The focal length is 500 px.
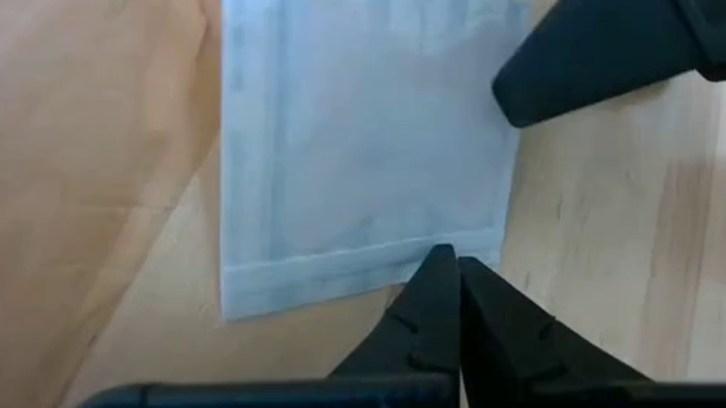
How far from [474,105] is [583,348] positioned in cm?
7.6

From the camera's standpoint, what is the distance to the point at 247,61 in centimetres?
9.7

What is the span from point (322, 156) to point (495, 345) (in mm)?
53

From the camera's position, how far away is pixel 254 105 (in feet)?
0.319

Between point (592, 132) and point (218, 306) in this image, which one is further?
point (592, 132)

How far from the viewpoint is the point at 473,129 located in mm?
125

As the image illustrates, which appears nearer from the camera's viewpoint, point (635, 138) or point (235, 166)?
point (235, 166)

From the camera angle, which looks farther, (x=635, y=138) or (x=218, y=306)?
(x=635, y=138)

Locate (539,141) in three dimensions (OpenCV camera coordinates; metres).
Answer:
(0.051, -0.018, 0.140)

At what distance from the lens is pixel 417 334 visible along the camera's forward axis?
0.070 meters

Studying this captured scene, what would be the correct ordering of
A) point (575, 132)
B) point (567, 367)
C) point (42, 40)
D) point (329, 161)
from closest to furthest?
1. point (567, 367)
2. point (42, 40)
3. point (329, 161)
4. point (575, 132)

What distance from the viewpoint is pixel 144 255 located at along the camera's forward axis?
0.088 m

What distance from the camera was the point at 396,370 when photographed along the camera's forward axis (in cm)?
6.1

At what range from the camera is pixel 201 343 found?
0.304 feet

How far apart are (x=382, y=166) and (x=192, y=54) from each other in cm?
4.4

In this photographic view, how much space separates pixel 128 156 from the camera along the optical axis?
8.6 cm

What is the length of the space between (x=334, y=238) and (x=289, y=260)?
1.1cm

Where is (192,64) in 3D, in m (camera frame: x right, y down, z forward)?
(-0.030, -0.025, 0.092)

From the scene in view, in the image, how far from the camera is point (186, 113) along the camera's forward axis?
0.298 feet

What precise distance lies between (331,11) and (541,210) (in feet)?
0.258

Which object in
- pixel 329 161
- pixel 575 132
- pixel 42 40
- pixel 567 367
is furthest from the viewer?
pixel 575 132

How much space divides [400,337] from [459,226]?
0.058 metres

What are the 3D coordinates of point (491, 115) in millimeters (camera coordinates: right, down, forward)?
(34, -23, 129)
